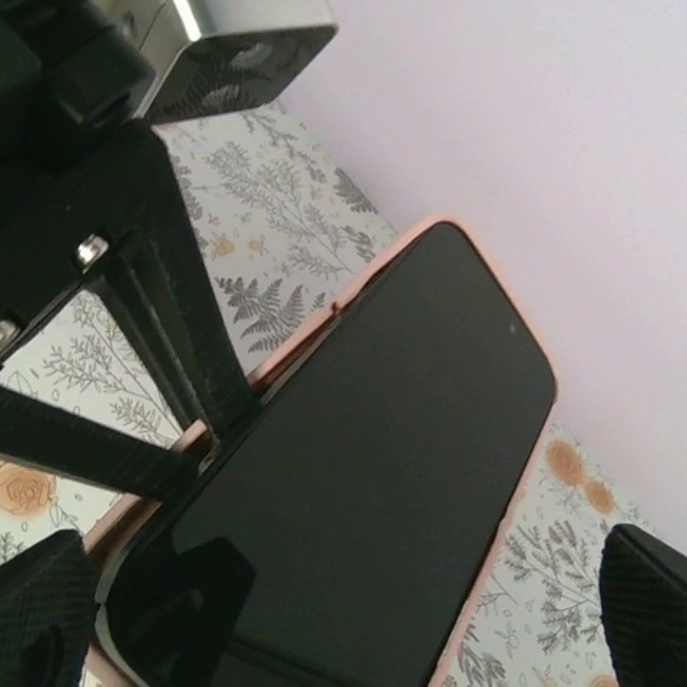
depth from camera for the pink phone case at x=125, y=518
[millimetres] Leave out the unit.
114
distance left right from fingers to the pink phone case in millimetres? Leave out the unit. Positive means right.
-42
